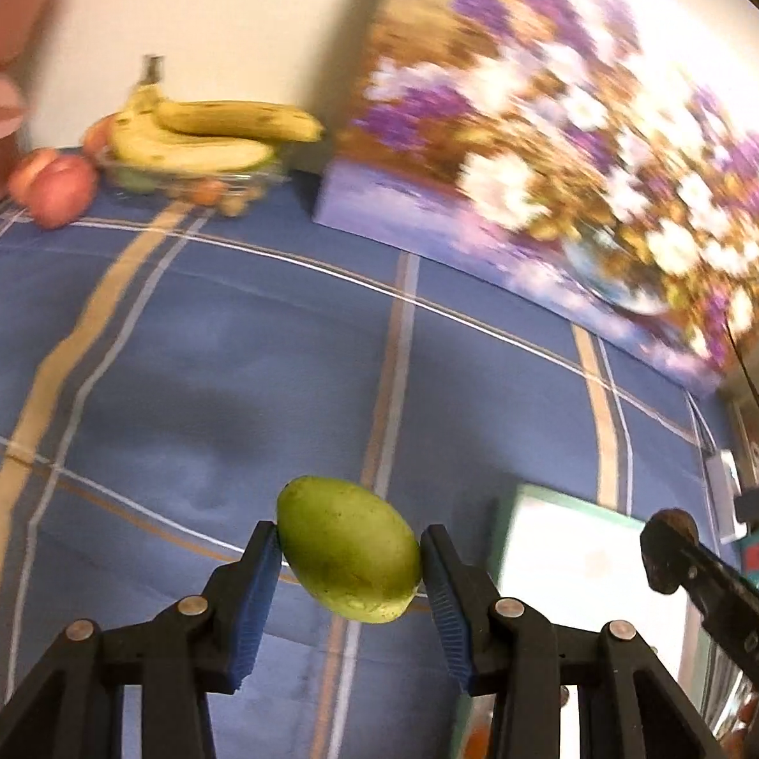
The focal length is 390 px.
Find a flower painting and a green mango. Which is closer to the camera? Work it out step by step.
Flower painting: at (525, 138), depth ≈ 23.7 cm
Green mango: at (352, 551), depth ≈ 10.2 cm
Depths: 10.2 < 23.7
Closer to the camera: green mango
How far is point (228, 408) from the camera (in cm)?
23.5
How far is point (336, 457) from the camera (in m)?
0.239
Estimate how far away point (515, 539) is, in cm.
24.1
